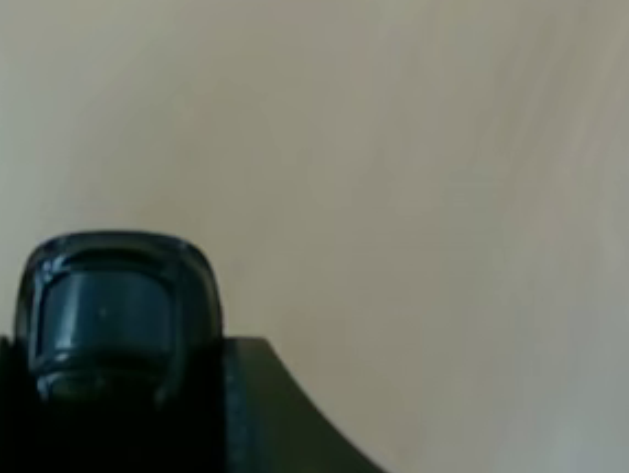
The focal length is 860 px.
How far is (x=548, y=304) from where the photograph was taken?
0.211 m

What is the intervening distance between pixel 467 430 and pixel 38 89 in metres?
0.131

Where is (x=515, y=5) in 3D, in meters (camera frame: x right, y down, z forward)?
(0.051, -0.059, 0.217)

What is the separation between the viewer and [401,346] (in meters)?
0.207

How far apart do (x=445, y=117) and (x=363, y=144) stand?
21mm

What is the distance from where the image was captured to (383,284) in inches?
8.19

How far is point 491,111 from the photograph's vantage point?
0.214m

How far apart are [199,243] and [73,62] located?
0.055 metres

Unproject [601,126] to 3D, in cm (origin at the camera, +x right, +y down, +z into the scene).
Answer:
(7.0, -2.8, 21.6)

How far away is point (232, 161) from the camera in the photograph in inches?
8.17

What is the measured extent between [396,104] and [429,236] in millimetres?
33

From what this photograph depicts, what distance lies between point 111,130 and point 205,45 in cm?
3.2

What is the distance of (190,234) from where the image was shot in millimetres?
205

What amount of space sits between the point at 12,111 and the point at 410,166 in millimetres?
99

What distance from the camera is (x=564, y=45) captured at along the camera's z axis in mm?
217

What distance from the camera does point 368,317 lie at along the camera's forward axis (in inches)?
8.15

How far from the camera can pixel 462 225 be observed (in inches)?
8.30

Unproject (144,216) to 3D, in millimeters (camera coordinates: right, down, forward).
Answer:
(-41, -5, 205)
